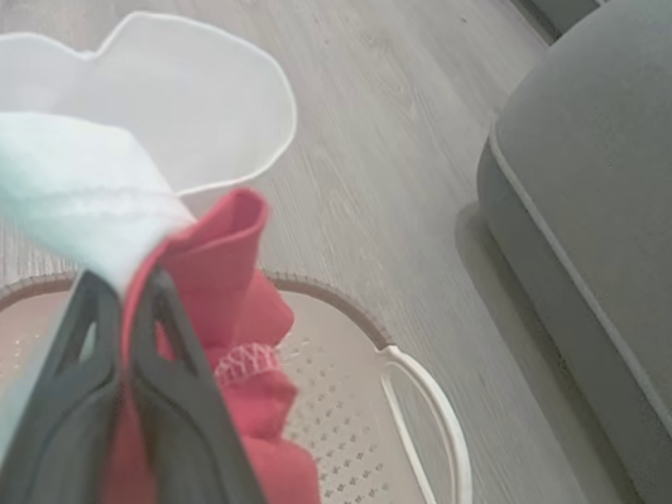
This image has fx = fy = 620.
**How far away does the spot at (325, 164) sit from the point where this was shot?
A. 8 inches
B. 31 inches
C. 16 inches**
B

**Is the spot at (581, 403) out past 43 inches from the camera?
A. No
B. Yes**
A

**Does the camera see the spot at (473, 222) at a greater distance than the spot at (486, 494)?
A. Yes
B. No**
A

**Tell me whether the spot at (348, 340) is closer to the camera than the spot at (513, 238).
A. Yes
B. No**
A

